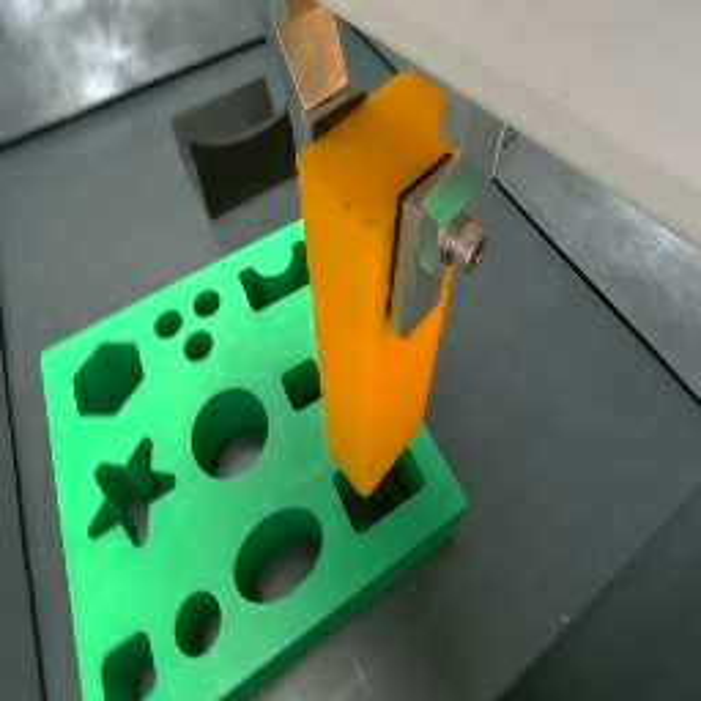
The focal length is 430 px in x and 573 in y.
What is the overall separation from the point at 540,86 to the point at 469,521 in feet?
0.928

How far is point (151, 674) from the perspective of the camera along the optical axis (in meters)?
0.266

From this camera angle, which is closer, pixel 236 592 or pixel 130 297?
pixel 236 592

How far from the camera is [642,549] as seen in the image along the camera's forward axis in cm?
29.9

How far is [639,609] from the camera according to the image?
0.812ft

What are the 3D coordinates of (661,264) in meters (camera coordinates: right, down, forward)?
(0.277, -0.058, 0.369)

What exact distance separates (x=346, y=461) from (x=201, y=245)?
294 millimetres

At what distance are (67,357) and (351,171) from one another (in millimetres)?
296

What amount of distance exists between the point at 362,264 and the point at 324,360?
6.2 cm

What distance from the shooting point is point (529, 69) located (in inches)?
2.64

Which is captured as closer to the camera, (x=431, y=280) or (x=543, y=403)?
(x=431, y=280)

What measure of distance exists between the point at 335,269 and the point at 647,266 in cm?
36.5

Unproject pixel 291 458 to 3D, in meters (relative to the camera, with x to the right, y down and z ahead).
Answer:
(-0.034, 0.052, 0.284)

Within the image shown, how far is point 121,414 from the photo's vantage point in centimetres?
30.1

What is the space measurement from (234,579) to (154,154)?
413mm

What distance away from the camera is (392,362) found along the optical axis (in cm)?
16.5

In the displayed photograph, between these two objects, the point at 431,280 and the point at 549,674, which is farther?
the point at 549,674

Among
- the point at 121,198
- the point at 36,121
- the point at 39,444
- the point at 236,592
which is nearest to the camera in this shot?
the point at 236,592

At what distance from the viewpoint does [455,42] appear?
0.074 meters

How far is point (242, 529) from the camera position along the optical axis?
26.4cm

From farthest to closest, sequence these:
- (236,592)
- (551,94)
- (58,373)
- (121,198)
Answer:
(121,198)
(58,373)
(236,592)
(551,94)

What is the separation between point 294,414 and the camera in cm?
29.9

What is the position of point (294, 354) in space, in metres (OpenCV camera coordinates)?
(-0.036, 0.001, 0.320)
